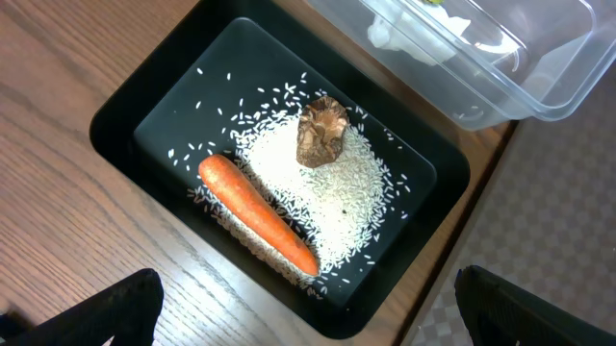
Prompt: If you measured the carrot with a tape, what would you get along its longest side (inches)? A rough figure will do. Leave out the unit.
Response: 5

